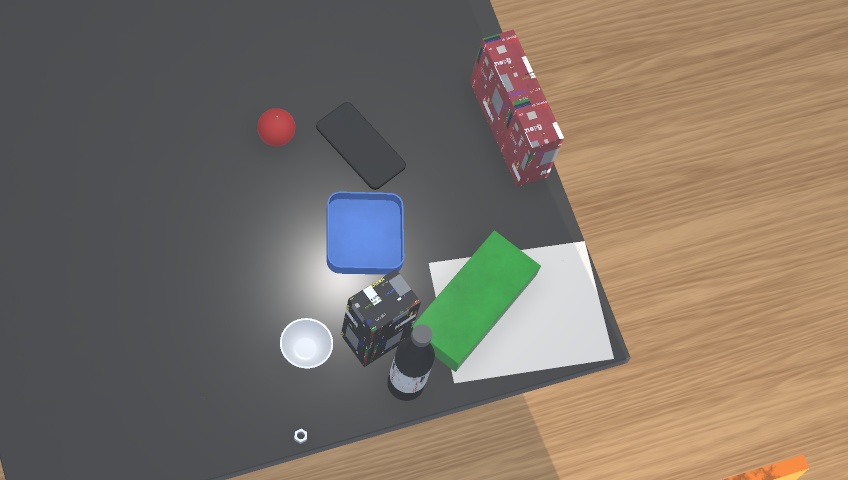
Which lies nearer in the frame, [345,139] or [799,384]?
[345,139]

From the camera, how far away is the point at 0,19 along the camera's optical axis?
9.745 ft

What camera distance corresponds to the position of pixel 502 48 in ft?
9.479

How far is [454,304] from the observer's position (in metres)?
2.816

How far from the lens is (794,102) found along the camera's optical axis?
12.608ft

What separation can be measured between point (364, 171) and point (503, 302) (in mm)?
331

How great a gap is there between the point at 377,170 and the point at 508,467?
79.6cm

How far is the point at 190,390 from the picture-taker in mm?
2751

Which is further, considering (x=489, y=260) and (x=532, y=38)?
(x=532, y=38)

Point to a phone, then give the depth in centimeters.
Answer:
(361, 145), 294.7 centimeters

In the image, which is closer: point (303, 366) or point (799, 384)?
point (303, 366)

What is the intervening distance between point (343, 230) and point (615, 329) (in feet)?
1.571

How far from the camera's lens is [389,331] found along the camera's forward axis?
8.885 ft

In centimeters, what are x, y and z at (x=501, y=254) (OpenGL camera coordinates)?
(12.7, -2.4, -286.1)

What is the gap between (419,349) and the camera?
260.8 centimetres

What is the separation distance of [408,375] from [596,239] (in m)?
1.072

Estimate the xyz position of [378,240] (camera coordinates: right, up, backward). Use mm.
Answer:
(-75, -1, -2888)

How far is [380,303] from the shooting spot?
2671 mm
